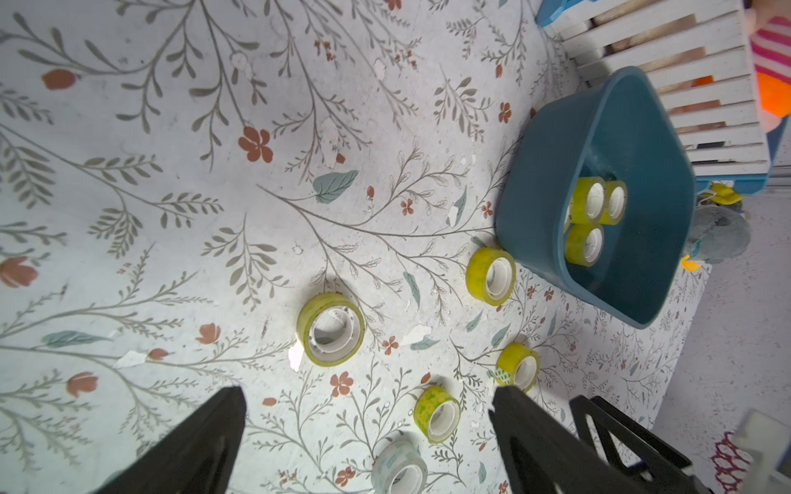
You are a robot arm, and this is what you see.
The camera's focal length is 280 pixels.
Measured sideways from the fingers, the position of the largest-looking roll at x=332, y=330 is 3.1 centimeters left.
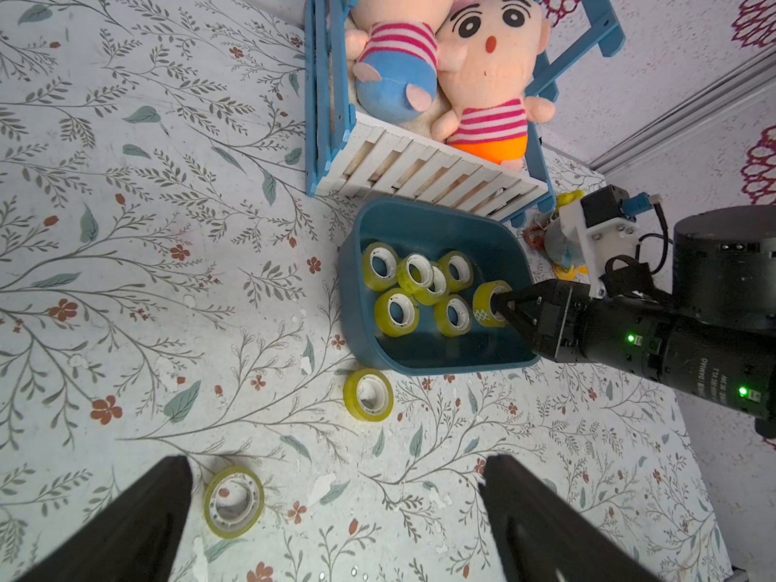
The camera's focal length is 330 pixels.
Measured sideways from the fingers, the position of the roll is 8.6 centimeters left.
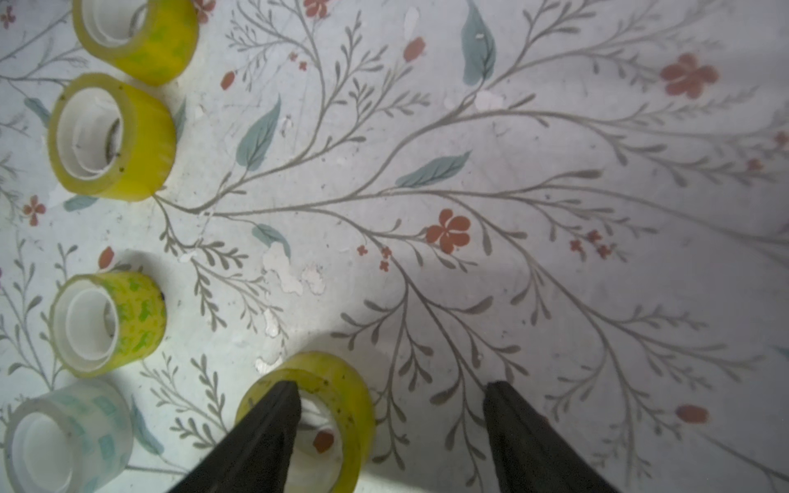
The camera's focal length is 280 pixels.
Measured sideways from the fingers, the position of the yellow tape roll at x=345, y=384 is 1.7 centimeters left.
